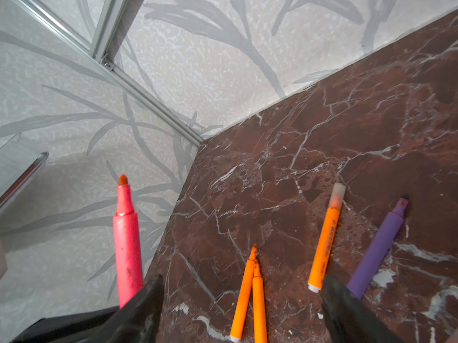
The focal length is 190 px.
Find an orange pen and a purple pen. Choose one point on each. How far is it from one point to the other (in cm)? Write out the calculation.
Orange pen: pixel (338, 192), depth: about 26.3 cm
Purple pen: pixel (382, 241), depth: about 20.3 cm
Difference across the image: about 4.5 cm
Depth difference = 26.3 - 20.3 = 6.0 cm
Distance = sqrt(difference across the image^2 + depth difference^2) = sqrt(4.5^2 + 6.0^2) = 7.5 cm
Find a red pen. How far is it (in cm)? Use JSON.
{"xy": [124, 220], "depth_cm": 12.9}
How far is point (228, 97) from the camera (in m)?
0.588
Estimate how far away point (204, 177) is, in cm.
58.3
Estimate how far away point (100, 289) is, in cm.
51.0
